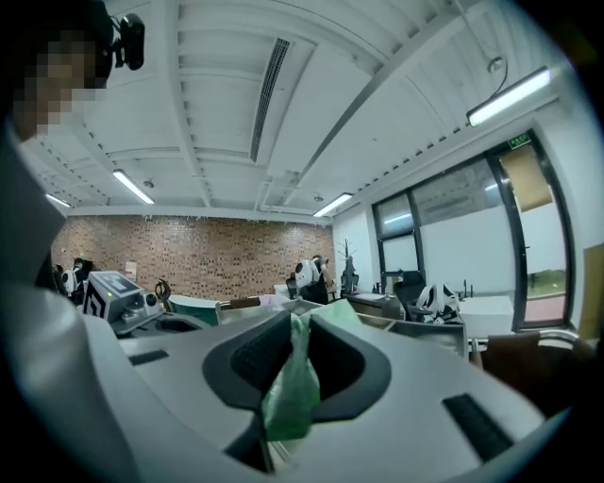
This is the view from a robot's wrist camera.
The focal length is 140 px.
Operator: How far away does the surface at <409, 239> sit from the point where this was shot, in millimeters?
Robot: 2517 mm
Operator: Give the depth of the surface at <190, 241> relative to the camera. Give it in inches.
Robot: 126.0 in
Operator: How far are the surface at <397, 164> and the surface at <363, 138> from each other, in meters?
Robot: 1.052 m
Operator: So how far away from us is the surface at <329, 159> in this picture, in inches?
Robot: 87.1 in
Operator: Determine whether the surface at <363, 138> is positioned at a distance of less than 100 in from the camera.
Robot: Yes
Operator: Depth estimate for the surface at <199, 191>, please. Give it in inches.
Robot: 101.7 in
